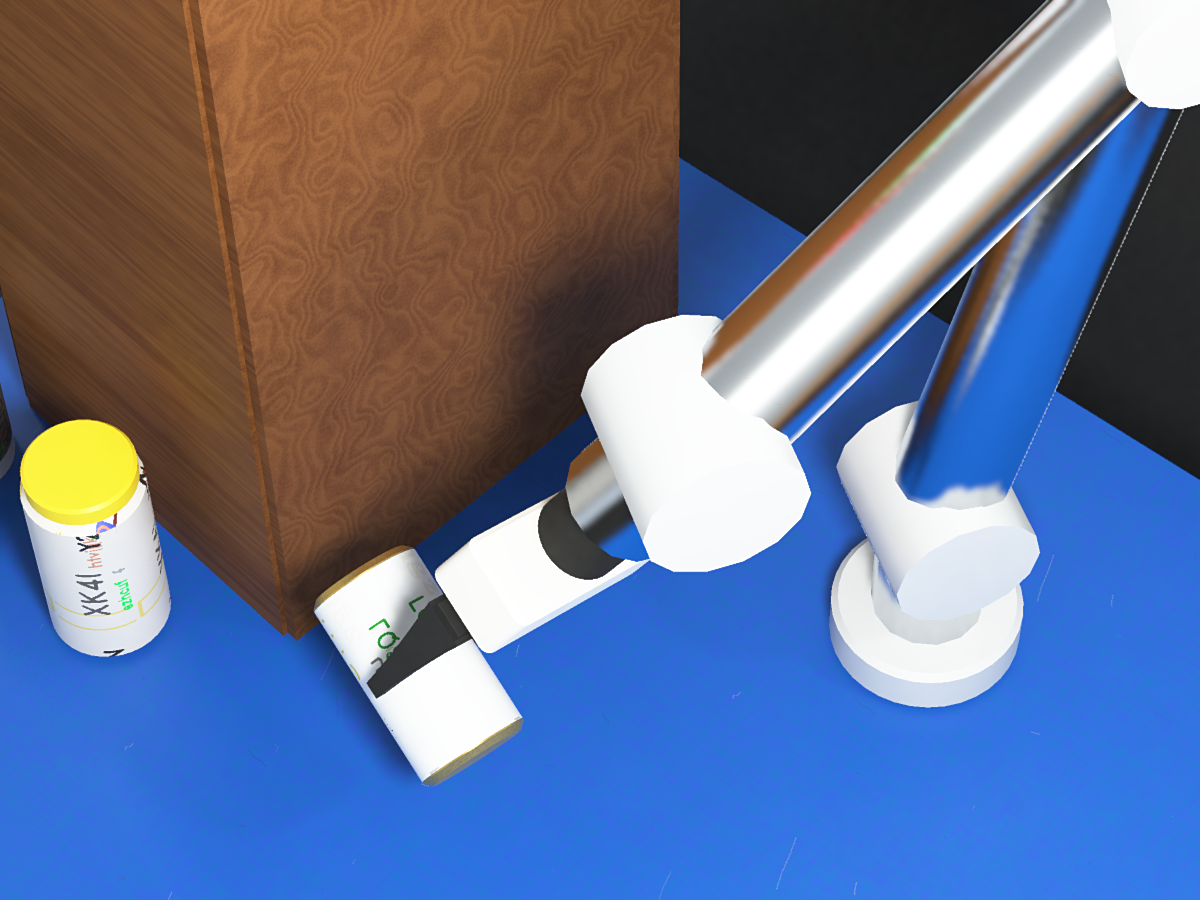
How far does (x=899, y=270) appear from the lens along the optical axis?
5.586ft

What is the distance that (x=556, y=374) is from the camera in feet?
7.10

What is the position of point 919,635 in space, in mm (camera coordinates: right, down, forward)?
(187, 108, 2071)

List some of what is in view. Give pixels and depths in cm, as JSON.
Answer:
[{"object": "can", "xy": [435, 697], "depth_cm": 193.6}]

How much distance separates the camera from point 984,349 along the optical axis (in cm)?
188.0

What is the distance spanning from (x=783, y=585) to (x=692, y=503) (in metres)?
0.45

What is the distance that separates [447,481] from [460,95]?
12.88 inches

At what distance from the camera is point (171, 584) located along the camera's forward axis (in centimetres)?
215.2

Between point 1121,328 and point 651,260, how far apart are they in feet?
1.59

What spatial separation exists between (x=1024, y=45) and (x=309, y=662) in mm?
649

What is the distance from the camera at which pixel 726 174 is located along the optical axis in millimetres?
2728

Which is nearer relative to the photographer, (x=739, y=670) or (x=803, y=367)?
(x=803, y=367)

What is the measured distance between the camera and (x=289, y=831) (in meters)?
2.05

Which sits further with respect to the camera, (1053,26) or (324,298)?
(324,298)

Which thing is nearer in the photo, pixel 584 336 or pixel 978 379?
pixel 978 379

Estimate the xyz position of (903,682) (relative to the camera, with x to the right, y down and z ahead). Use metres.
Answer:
(0.178, 0.136, 2.071)

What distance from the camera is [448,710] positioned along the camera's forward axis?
1.94 meters

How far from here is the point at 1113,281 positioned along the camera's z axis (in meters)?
2.48
